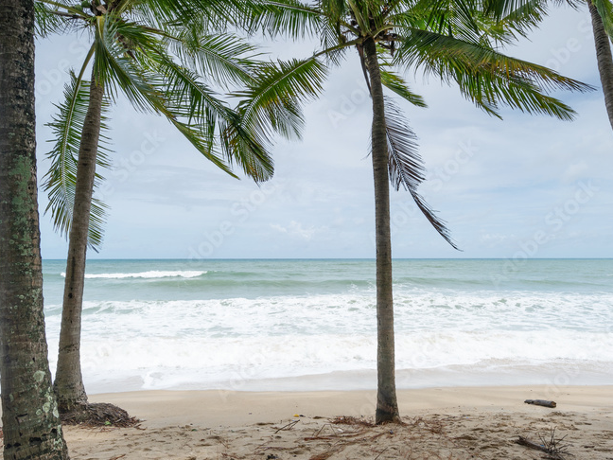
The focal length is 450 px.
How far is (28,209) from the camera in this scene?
101 inches

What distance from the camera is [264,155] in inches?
207

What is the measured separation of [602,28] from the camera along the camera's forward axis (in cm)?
592

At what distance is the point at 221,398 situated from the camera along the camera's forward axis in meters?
7.47

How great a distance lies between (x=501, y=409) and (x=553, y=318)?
1060cm

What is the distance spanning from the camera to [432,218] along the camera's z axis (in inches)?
212

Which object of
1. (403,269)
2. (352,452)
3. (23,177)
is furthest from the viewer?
(403,269)

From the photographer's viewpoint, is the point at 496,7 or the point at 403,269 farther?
the point at 403,269

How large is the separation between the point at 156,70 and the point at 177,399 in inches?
201

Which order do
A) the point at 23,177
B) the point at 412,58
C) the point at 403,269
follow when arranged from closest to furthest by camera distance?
the point at 23,177 → the point at 412,58 → the point at 403,269

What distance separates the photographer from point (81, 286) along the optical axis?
221 inches

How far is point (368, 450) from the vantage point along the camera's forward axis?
414cm

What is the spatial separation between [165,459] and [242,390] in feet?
13.0

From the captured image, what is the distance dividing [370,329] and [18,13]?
12.4m

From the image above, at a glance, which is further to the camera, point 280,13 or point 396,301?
point 396,301

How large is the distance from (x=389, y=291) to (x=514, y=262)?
53.7 m

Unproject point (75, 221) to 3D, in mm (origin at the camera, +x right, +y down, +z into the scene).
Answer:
(-2815, -99, 5531)

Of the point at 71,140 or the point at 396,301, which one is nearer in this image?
the point at 71,140

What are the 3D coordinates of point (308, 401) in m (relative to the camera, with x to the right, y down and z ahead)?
(0.05, 2.68, 7.04)

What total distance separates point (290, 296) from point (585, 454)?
736 inches

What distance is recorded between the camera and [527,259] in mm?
59051

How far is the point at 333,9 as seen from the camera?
437 centimetres

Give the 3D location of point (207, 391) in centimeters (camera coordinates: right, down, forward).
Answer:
(-173, 284, 797)
